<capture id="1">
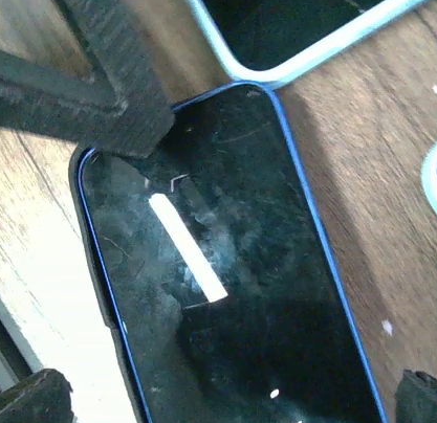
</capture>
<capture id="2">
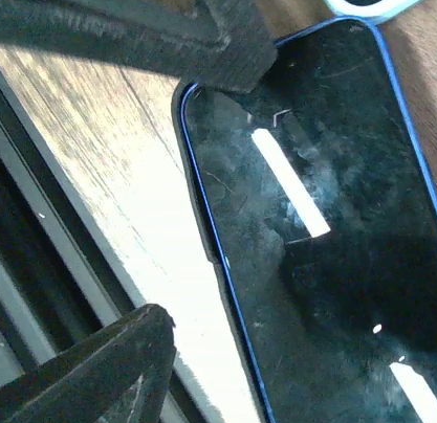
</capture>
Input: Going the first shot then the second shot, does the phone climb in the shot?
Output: yes
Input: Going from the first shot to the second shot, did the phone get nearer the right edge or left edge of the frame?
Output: right edge
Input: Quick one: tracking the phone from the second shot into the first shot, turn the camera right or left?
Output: left
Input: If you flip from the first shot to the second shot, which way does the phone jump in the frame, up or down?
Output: up
